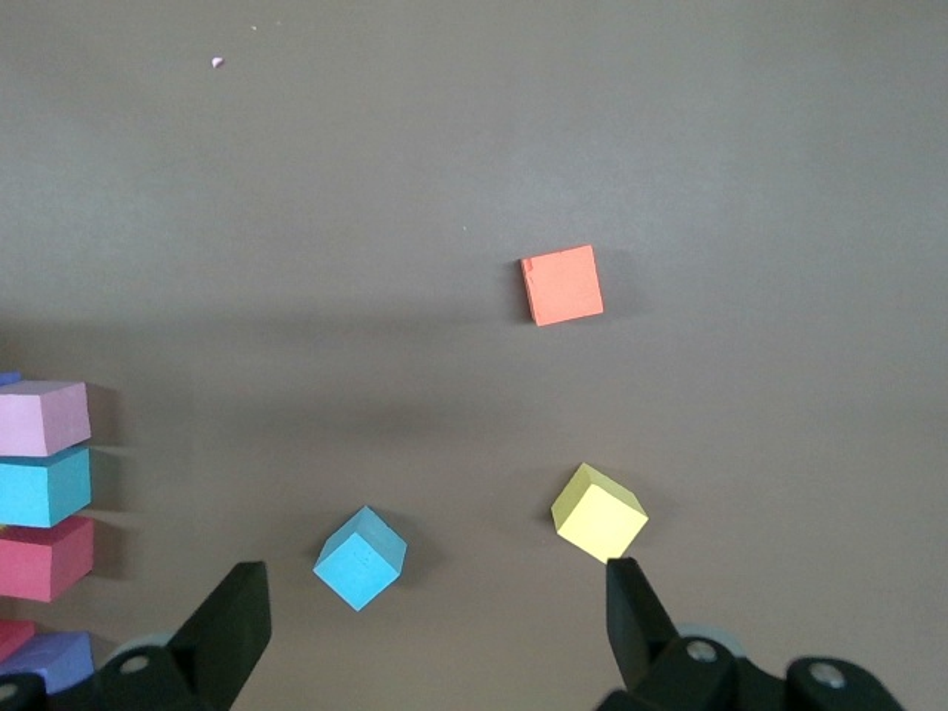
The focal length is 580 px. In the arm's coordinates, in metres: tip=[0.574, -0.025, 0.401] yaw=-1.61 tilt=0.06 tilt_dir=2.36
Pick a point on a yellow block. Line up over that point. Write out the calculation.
Yellow block: pixel (597, 514)
Spot straight below the gripper: (480, 351)
Error right in the image ~ 0.109 m
Error up in the image ~ -0.144 m
Image right, in the arm's axes = (cos(yaw), sin(yaw)) = (cos(-1.61), sin(-1.61)) = (-0.039, -0.999)
Image up, in the arm's axes = (-sin(yaw), cos(yaw)) = (0.999, -0.039)
Move = error right * image right + error up * image up = 0.109 * (-0.039, -0.999) + (-0.144) * (0.999, -0.039) = (-0.148, -0.103) m
Target = tip + move = (0.574, -0.025) + (-0.148, -0.103) = (0.426, -0.128) m
Distance to move = sqrt((-0.148)**2 + (-0.103)**2) = 0.180 m
Lined up before the move (within 0.02 m)? 0.180 >= 0.02, so no
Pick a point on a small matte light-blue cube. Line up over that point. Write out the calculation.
Small matte light-blue cube: pixel (360, 562)
Spot straight below the gripper: (480, 351)
Error right in the image ~ -0.114 m
Error up in the image ~ -0.193 m
Image right, in the arm's axes = (cos(yaw), sin(yaw)) = (cos(-1.61), sin(-1.61)) = (-0.039, -0.999)
Image up, in the arm's axes = (-sin(yaw), cos(yaw)) = (0.999, -0.039)
Move = error right * image right + error up * image up = -0.114 * (-0.039, -0.999) + (-0.193) * (0.999, -0.039) = (-0.188, 0.121) m
Target = tip + move = (0.574, -0.025) + (-0.188, 0.121) = (0.386, 0.096) m
Distance to move = sqrt((-0.188)**2 + 0.121**2) = 0.224 m
Lined up before the move (within 0.02 m)? 0.224 >= 0.02, so no
